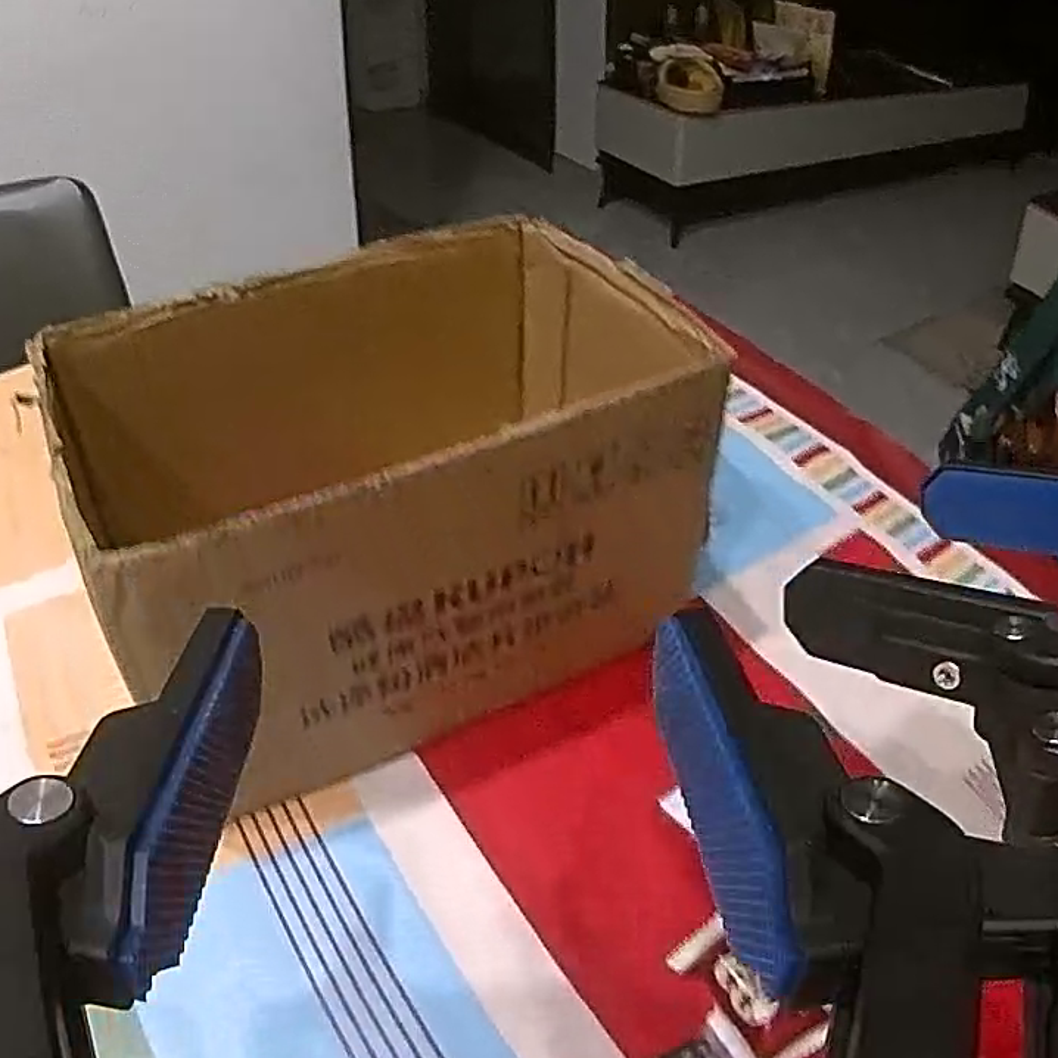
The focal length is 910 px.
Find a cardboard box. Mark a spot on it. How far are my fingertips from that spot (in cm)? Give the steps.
Where the fingertips would meet: at (455, 635), depth ≈ 13.1 cm
Cardboard box: at (265, 442), depth ≈ 40.9 cm
Ahead = object depth − fingertip depth = 40.9 − 13.1 = 27.8 cm
Right of the fingertips ≈ -8.7 cm
Down from the fingertips ≈ -1.5 cm
Total distance = √(ahead² + right² + down²) = √(27.8² + (-8.7)² + (-1.5)²) = 29.2 cm
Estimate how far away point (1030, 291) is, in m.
1.822
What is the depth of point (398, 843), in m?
0.315
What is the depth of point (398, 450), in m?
0.450
